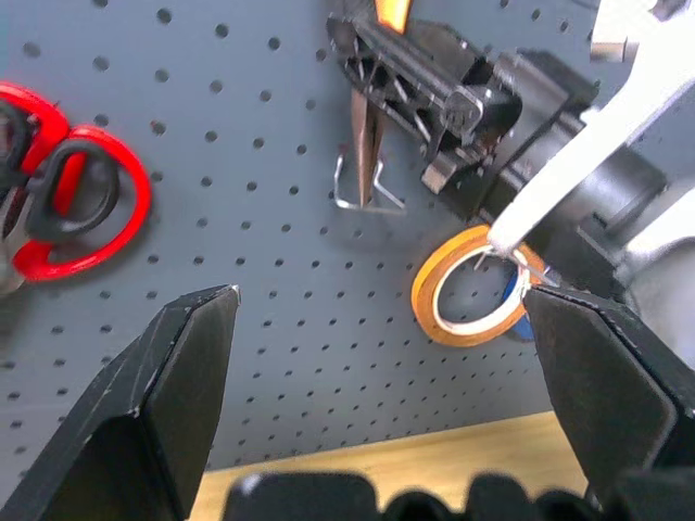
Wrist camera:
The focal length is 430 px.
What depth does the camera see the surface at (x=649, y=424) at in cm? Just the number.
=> 6.5
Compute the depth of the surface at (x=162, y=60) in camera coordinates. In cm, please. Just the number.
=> 18.9
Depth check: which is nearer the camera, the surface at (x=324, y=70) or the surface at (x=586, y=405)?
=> surface at (x=586, y=405)
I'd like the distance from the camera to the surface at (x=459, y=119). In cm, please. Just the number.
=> 12.6
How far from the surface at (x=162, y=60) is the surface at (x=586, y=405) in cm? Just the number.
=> 20.5
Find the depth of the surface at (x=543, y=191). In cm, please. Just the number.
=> 12.7
